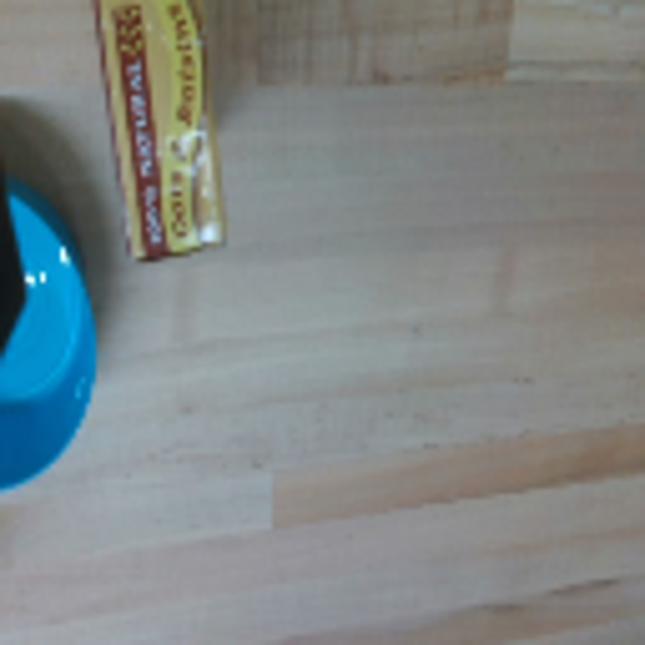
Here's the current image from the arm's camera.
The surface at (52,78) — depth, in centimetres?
Maybe 30.6 cm.
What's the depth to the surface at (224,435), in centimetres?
Approximately 36.7 cm.
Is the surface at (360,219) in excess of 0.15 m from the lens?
Yes
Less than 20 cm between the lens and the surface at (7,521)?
No
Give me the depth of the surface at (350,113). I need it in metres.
0.329 m from the camera.
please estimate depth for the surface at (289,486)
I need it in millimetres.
Maybe 385 mm.
